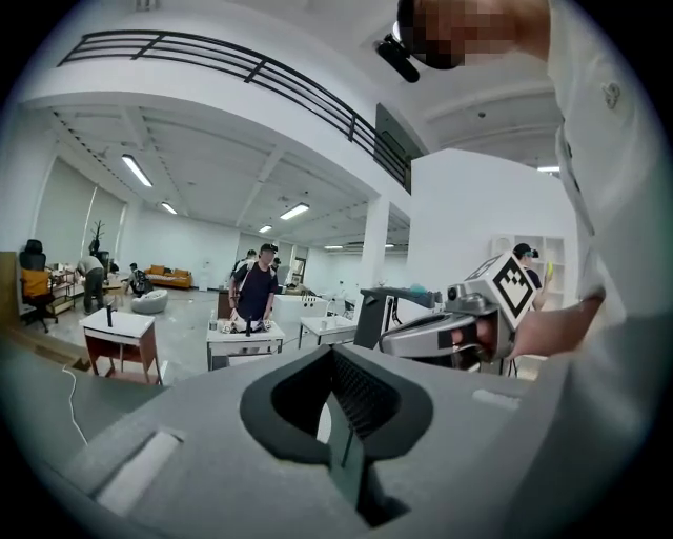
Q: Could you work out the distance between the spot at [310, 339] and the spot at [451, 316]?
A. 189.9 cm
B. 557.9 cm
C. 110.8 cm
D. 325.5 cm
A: D. 325.5 cm
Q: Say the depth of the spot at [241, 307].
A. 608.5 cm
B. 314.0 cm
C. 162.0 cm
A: C. 162.0 cm
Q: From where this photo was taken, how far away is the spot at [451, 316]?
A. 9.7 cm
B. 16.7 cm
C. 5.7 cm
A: B. 16.7 cm
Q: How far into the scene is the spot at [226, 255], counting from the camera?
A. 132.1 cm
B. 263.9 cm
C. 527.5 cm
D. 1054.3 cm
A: C. 527.5 cm
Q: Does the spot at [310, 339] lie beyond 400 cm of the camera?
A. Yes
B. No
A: B. No
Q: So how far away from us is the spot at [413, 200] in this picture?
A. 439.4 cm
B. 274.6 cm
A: B. 274.6 cm
